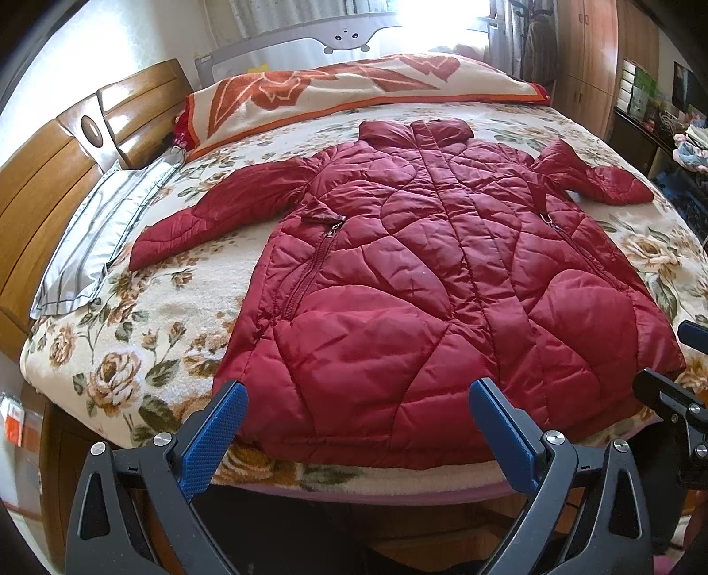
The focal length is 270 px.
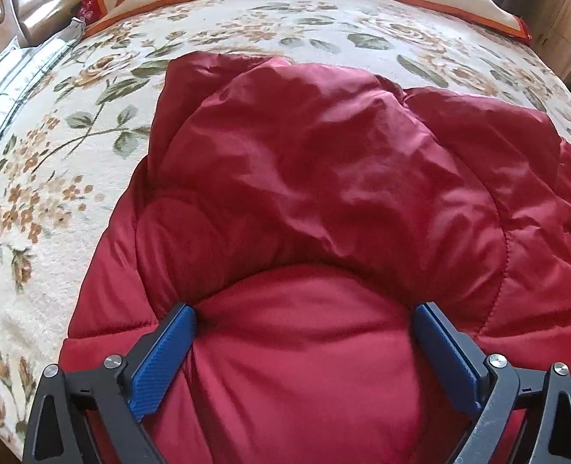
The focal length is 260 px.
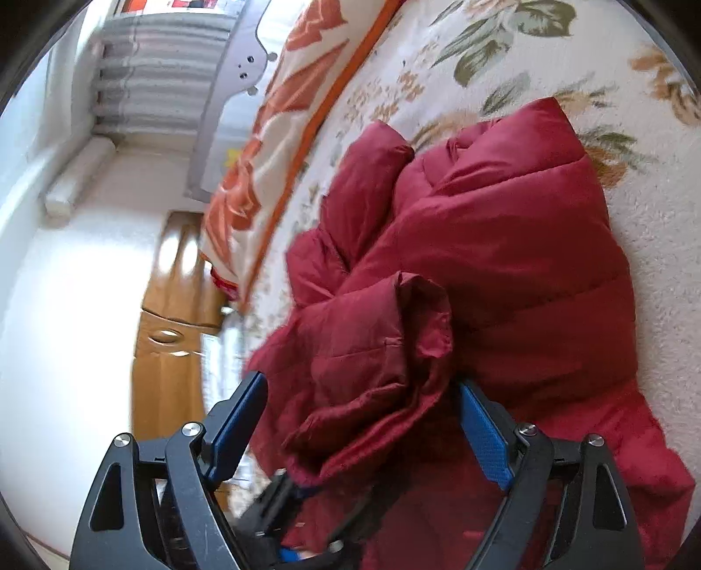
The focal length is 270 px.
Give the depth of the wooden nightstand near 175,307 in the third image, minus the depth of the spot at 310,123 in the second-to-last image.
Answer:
1104 mm
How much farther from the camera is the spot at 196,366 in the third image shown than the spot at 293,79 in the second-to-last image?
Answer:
1027 mm
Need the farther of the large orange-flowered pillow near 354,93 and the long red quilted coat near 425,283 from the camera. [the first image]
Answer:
the large orange-flowered pillow
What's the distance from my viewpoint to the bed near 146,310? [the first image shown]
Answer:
378 mm
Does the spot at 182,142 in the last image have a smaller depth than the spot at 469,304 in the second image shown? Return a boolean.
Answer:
false
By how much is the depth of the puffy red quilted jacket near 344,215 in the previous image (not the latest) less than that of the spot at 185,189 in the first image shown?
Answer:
572 mm
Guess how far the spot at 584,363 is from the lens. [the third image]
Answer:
71 mm
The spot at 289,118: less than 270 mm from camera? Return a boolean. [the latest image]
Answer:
false
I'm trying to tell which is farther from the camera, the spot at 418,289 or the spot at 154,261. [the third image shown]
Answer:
the spot at 154,261
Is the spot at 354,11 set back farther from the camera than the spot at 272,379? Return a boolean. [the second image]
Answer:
true
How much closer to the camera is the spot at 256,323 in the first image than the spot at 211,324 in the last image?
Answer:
986 mm
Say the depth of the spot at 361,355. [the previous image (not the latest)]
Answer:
89 mm
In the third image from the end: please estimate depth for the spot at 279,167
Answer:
457 mm
